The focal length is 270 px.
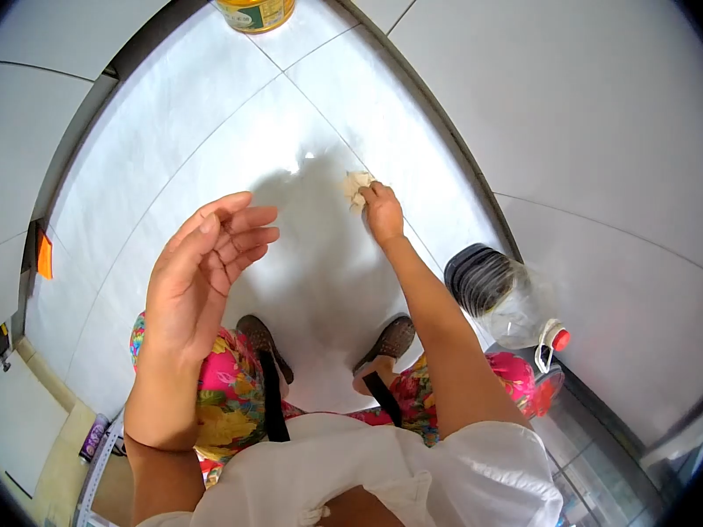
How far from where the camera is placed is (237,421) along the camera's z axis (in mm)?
311

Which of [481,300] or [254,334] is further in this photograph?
[254,334]

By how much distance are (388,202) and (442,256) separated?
25.7 cm

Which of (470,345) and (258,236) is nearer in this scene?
(258,236)

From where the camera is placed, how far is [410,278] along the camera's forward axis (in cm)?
44.2

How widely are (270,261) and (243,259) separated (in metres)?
0.386

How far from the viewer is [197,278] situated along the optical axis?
0.642 feet

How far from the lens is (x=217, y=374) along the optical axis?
0.302 meters

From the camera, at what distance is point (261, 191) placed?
556mm

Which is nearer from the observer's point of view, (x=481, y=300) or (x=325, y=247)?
(x=481, y=300)

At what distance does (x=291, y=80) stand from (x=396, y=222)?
0.382 metres

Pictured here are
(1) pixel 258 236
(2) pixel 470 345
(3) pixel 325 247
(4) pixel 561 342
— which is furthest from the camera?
(3) pixel 325 247

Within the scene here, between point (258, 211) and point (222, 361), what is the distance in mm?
227

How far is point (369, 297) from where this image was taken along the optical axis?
667 mm

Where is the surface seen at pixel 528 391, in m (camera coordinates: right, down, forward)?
(0.276, 0.204, 0.319)

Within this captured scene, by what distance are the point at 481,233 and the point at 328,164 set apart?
1.471 feet

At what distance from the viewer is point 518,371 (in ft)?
1.122

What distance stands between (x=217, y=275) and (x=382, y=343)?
561 mm

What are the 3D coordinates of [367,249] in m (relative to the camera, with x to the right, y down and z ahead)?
(0.038, -0.033, 0.629)

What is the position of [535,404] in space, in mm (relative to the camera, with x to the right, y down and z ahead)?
(541, 421, 575)

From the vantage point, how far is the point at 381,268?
0.652 meters

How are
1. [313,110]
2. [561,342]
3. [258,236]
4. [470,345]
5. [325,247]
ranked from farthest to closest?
[325,247] > [313,110] > [561,342] > [470,345] > [258,236]

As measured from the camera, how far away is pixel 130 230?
50.0 centimetres
